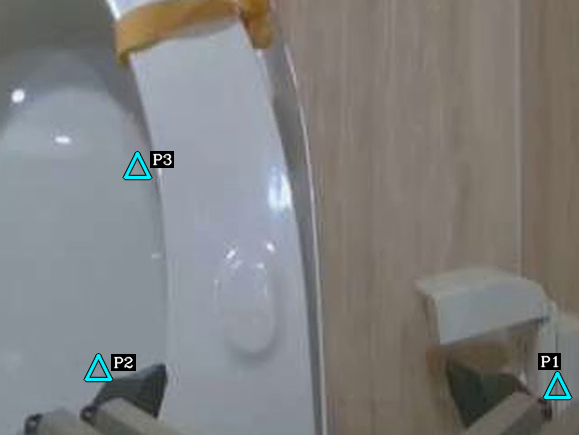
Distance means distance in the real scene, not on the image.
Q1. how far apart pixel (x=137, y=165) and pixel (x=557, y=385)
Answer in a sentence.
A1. The distance from pixel (x=137, y=165) to pixel (x=557, y=385) is 41.2 cm.

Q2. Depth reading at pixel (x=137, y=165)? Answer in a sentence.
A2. The camera is separated from pixel (x=137, y=165) by 41.6 cm.

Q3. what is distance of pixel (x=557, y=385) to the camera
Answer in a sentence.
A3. The distance from the camera to pixel (x=557, y=385) is 55.6 cm.

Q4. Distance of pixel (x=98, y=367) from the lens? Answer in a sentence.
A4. Looking through the camera, pixel (x=98, y=367) is about 40.2 cm away.

